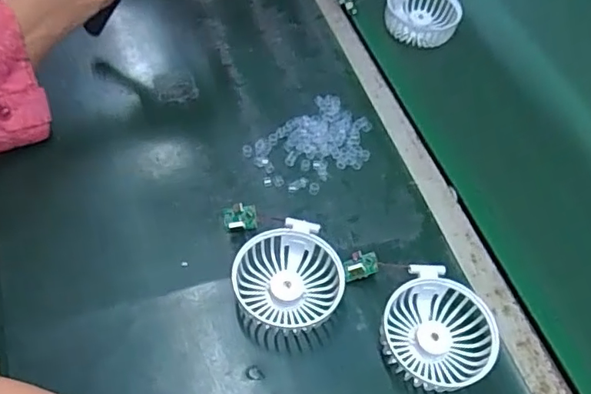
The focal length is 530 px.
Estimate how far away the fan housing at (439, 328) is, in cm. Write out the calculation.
Endpoints: (439, 265), (439, 392)
Real size: about 10.3 cm
Apparent size = 392 - 265 = 127 px
Depth = focal length * real size / apparent size = 530 * 10.3 / 127 = 43.0 cm
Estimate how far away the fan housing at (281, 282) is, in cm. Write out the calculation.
Endpoints: (292, 218), (292, 333)
Real size: about 9.7 cm
Apparent size = 333 - 218 = 115 px
Depth = focal length * real size / apparent size = 530 * 9.7 / 115 = 44.7 cm
